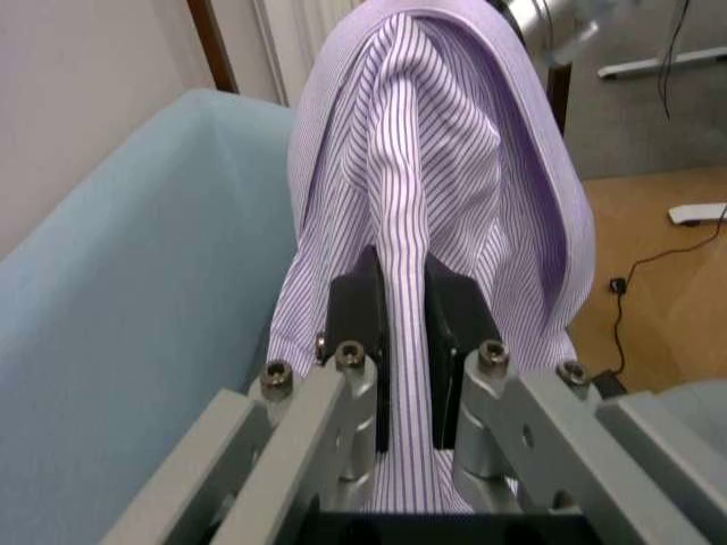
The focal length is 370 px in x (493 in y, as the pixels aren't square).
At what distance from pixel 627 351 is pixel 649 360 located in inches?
1.97

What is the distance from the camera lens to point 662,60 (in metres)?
1.842

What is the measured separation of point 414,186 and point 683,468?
0.093 metres

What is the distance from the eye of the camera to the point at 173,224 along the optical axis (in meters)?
0.634

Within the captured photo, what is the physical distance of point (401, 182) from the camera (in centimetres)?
13.3

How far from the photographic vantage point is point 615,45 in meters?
2.040

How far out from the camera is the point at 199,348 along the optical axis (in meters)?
0.669

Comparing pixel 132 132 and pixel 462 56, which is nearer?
pixel 462 56

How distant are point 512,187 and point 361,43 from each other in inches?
3.42

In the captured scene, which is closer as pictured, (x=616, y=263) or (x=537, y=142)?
(x=537, y=142)

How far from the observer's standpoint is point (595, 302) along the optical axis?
1.138m

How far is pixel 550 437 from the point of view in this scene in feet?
0.234

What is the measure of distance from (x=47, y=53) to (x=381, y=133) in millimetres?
640

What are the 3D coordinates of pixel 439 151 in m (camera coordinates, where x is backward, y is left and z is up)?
(-0.156, -0.033, 0.039)

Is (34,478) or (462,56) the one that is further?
(34,478)

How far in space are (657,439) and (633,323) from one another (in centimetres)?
124.9

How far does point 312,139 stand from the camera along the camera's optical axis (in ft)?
0.572

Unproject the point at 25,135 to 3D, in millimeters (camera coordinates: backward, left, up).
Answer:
(-498, 458, 143)

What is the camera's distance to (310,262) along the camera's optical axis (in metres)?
0.185

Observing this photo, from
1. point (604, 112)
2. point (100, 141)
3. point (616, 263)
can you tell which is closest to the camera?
point (100, 141)

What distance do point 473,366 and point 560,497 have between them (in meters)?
0.030

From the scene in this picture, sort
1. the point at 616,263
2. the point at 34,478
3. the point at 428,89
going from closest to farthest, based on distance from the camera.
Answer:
the point at 428,89 < the point at 34,478 < the point at 616,263

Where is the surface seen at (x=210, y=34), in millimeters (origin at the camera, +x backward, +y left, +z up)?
(-749, 308, 370)
